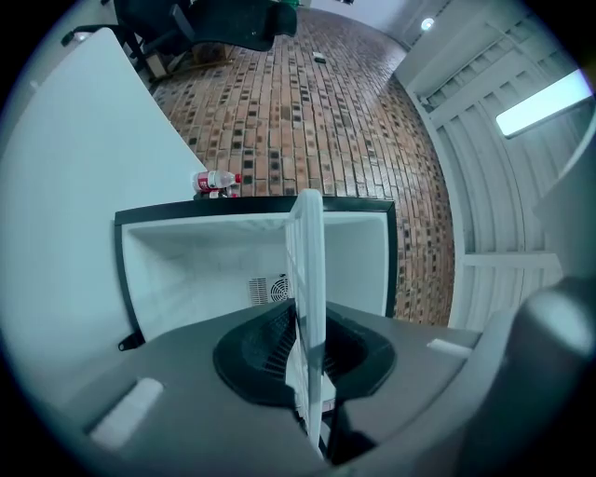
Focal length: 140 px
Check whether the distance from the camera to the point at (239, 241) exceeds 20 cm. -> yes
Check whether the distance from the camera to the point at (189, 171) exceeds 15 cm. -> yes
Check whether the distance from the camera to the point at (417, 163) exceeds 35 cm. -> yes
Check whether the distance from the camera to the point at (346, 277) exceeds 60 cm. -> no
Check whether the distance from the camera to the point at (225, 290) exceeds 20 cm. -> yes
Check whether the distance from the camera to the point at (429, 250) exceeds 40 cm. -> yes
